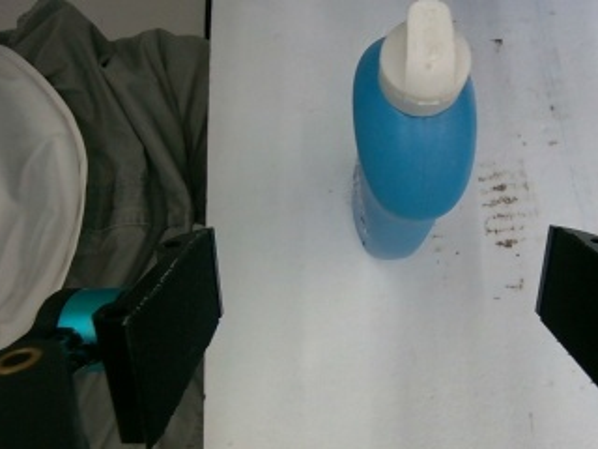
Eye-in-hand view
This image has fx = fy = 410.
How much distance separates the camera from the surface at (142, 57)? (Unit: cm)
The camera is 41 cm from the surface at (142, 57).
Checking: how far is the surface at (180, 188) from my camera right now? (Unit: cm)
39 cm from the camera.
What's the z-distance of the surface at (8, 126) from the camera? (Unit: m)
0.33 m.
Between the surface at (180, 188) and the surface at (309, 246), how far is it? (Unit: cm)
14 cm or so.
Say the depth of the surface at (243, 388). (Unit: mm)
The camera is 307 mm from the surface at (243, 388).
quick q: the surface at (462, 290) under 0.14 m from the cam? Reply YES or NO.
NO.
